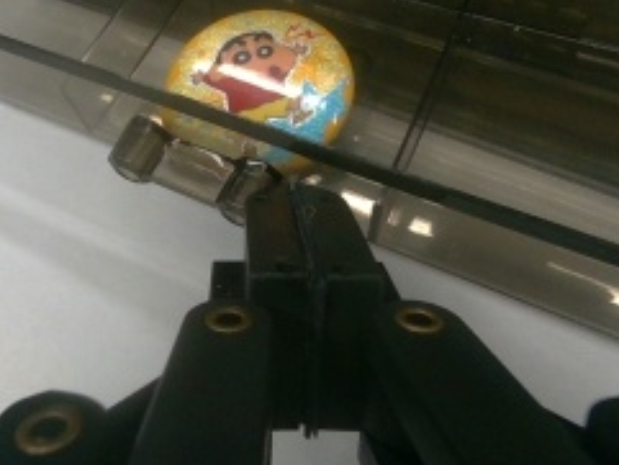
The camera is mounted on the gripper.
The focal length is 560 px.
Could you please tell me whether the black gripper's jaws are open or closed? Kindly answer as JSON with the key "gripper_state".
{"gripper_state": "closed"}

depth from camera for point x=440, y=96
approximately 169 millimeters

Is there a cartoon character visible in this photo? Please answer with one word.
Yes

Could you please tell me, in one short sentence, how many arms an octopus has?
An octopus has eight arms.

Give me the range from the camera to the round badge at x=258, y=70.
approximately 104 millimeters

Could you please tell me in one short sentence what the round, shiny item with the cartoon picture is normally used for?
It looks like a pin badge, which is normally worn on clothes or bags as decoration.

